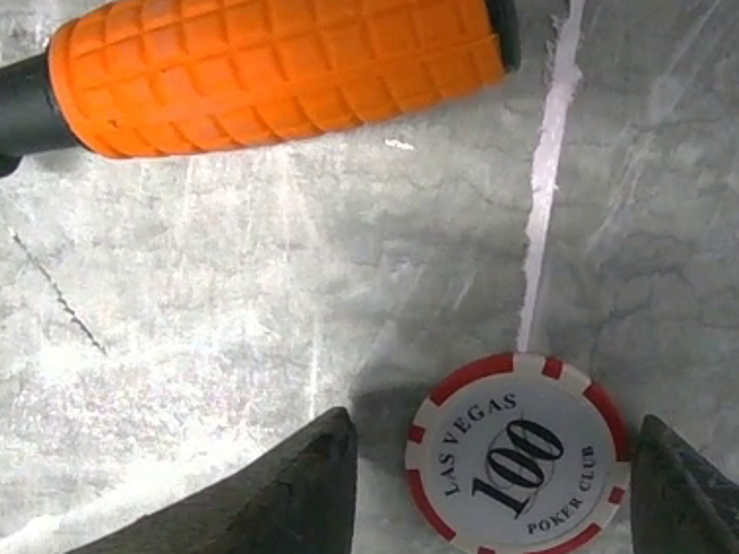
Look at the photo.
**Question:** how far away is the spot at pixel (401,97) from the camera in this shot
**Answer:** Close to 0.119 m.

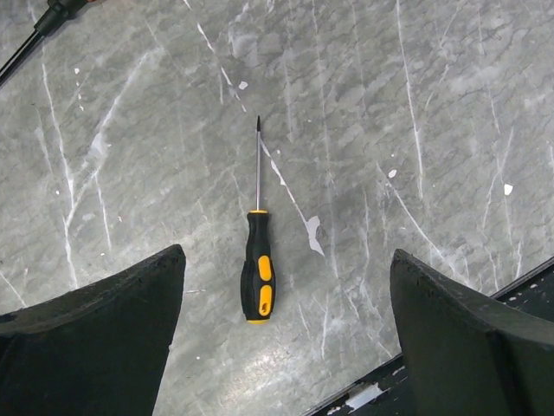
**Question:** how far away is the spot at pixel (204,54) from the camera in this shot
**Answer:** Close to 0.306 m.

